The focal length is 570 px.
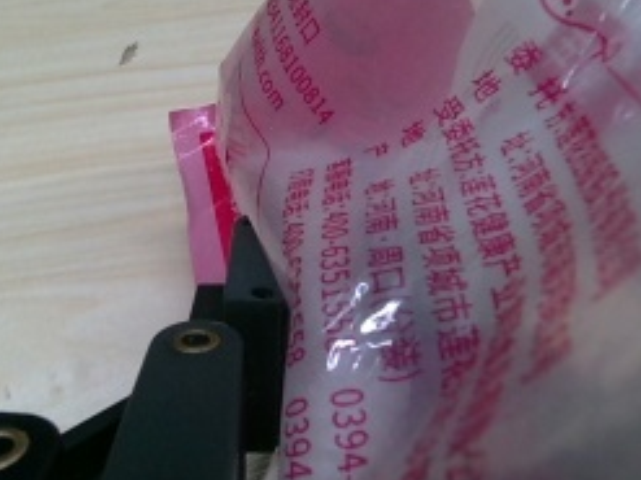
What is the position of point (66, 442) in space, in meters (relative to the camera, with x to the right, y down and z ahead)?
(-0.030, 0.024, 0.064)

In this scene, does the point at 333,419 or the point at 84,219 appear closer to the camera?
the point at 333,419

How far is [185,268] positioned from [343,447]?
0.401 ft

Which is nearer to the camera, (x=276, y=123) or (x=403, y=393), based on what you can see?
(x=403, y=393)

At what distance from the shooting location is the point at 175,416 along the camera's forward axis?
0.200 ft

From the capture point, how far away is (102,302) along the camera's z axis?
0.174 meters

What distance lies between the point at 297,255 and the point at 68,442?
0.042 m

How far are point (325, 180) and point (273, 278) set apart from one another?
0.019 m

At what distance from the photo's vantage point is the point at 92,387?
0.158m

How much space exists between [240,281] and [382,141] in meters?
0.033

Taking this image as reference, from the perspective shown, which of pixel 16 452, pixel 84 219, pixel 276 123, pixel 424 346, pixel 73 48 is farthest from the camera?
pixel 73 48

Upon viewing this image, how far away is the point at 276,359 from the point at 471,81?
50mm

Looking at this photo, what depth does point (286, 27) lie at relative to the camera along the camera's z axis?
0.099 meters

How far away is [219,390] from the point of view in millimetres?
66

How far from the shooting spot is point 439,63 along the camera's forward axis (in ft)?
0.292

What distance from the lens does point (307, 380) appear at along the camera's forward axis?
78 millimetres

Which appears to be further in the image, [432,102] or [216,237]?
[216,237]

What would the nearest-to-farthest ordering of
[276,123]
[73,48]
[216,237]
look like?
[276,123], [216,237], [73,48]

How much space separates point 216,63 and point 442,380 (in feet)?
0.679

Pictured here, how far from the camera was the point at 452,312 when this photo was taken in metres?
0.076

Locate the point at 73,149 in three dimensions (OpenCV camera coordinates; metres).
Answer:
(-0.095, -0.035, 0.211)

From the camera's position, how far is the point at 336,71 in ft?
0.315

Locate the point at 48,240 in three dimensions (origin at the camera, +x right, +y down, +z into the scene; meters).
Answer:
(-0.093, 0.000, 0.186)
